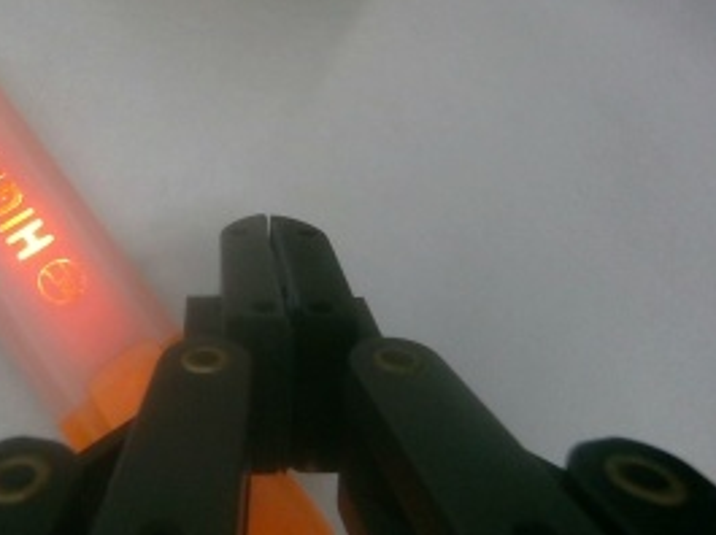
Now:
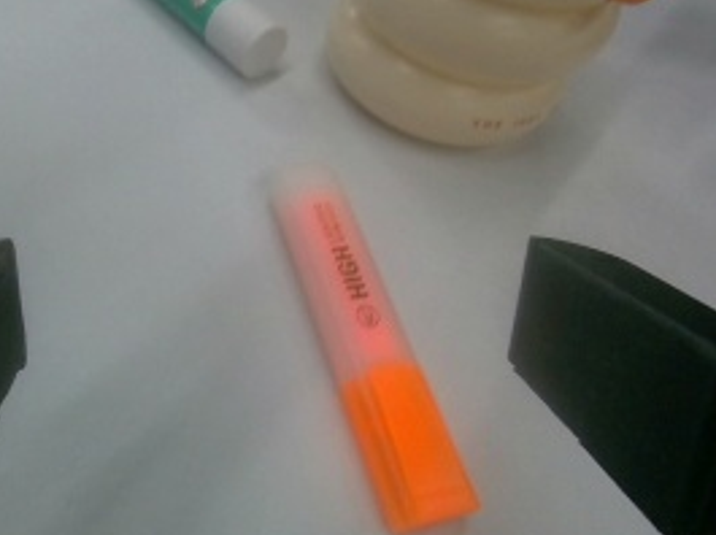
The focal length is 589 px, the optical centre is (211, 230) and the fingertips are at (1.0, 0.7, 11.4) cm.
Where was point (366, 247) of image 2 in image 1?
[38, 146]
